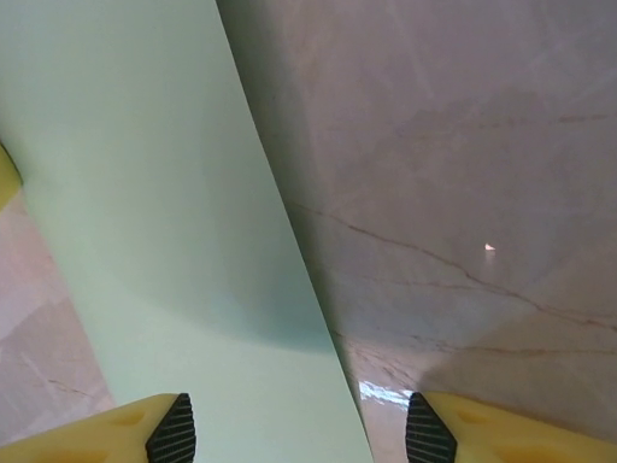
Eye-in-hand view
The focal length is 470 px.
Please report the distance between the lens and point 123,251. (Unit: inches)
4.8
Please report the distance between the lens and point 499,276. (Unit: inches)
2.9
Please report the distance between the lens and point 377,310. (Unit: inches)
3.5
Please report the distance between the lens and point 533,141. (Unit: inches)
2.5
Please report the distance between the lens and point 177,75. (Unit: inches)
3.5
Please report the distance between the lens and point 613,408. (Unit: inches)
2.9
